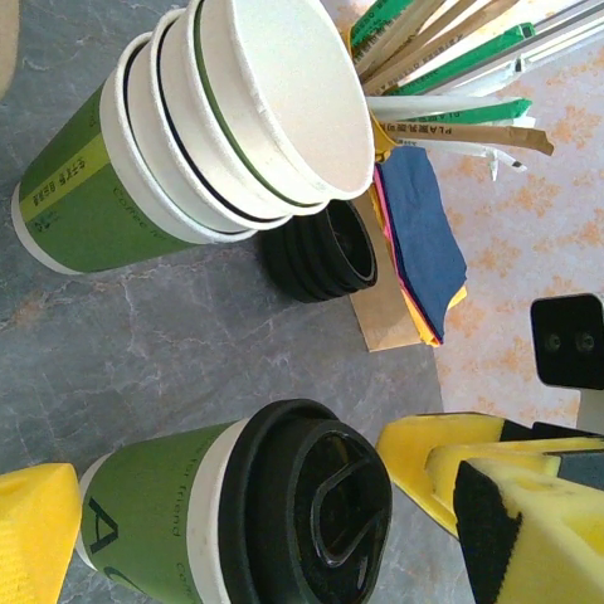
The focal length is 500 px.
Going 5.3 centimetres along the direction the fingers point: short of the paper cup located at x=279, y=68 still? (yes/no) yes
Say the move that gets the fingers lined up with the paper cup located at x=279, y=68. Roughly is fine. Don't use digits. zero centimetres to the right and seven centimetres up
